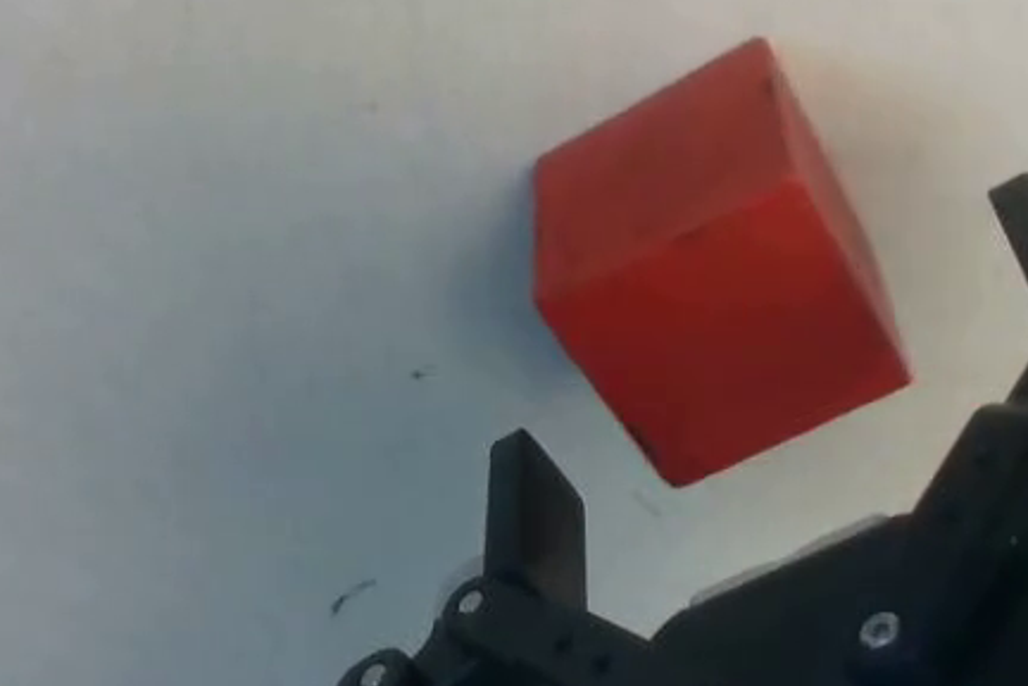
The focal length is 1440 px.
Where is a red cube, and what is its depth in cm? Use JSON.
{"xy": [717, 260], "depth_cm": 23.5}
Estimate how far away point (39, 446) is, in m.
0.322
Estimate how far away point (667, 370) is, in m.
0.250
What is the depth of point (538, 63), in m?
0.265
